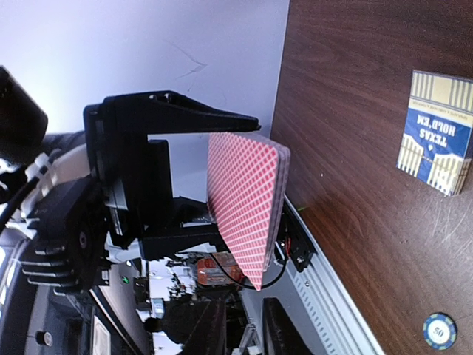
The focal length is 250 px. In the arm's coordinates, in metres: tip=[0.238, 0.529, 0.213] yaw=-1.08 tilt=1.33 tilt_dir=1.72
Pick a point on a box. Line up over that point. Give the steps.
Box: pixel (436, 151)
Where the gripper would land: (471, 233)
Offset right in the picture ≈ -0.030 m
Offset up in the picture ≈ 0.065 m
Picture right, in the arm's axes = (cos(yaw), sin(yaw)) = (cos(-1.08), sin(-1.08)) = (0.471, -0.882)
Picture up, in the arm's axes = (-sin(yaw), cos(yaw)) = (0.882, 0.471)
Move = offset right × picture right + offset up × picture up = -0.030 × (0.471, -0.882) + 0.065 × (0.882, 0.471) = (0.043, 0.057) m
Goal = tip + move = (0.238, 0.529) + (0.043, 0.057) = (0.281, 0.586) m
Length of the move = √(0.043² + 0.057²) = 0.071 m
Lined up to begin with (within 0.02 m)? 0.071 ≥ 0.02, so no
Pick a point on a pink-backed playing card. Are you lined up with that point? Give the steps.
Pink-backed playing card: pixel (247, 184)
Where the gripper would land: (471, 233)
Offset right in the picture ≈ -0.020 m
Offset up in the picture ≈ 0.049 m
Picture right, in the arm's axes = (cos(yaw), sin(yaw)) = (cos(-1.08), sin(-1.08)) = (0.471, -0.882)
Picture up, in the arm's axes = (-sin(yaw), cos(yaw)) = (0.882, 0.471)
Move = offset right × picture right + offset up × picture up = -0.020 × (0.471, -0.882) + 0.049 × (0.882, 0.471) = (0.034, 0.041) m
Goal = tip + move = (0.238, 0.529) + (0.034, 0.041) = (0.272, 0.570) m
Length of the move = √(0.034² + 0.041²) = 0.053 m
Lined up (within 0.02 m)? 0.053 ≥ 0.02, so no
